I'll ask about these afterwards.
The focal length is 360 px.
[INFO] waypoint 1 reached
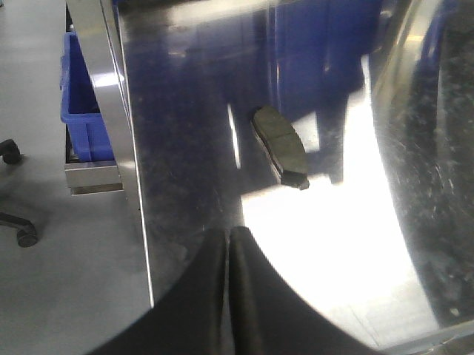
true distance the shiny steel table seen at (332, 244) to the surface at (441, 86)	286 mm
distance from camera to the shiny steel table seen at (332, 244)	307 mm
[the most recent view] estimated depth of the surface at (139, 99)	419 mm
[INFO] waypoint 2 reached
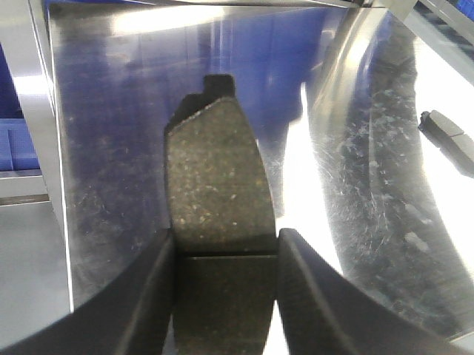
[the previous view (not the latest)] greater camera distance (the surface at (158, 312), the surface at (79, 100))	the surface at (79, 100)
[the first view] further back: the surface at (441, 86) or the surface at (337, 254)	the surface at (441, 86)
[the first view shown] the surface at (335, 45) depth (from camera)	507 mm
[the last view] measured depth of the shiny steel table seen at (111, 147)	362 mm
